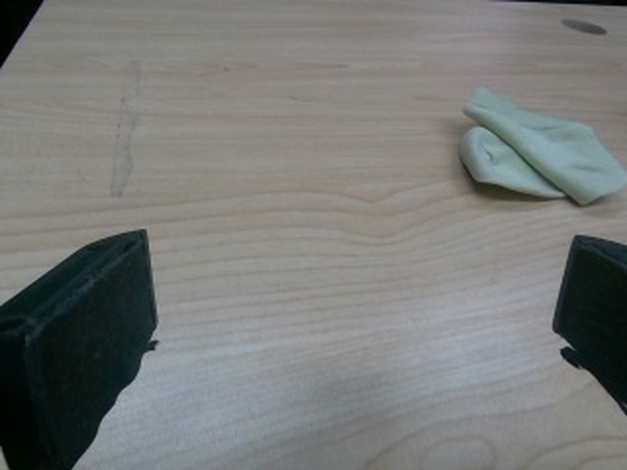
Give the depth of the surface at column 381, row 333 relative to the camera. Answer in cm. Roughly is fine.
It's roughly 16 centimeters from the lens.
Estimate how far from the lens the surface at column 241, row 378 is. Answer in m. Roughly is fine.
Roughly 0.14 meters.
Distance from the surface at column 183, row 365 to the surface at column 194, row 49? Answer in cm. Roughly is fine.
About 27 centimeters.
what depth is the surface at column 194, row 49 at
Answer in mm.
Close to 334 millimeters.
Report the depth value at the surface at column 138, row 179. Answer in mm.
I'd say 210 millimeters.
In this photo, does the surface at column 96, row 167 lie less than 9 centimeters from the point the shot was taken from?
no
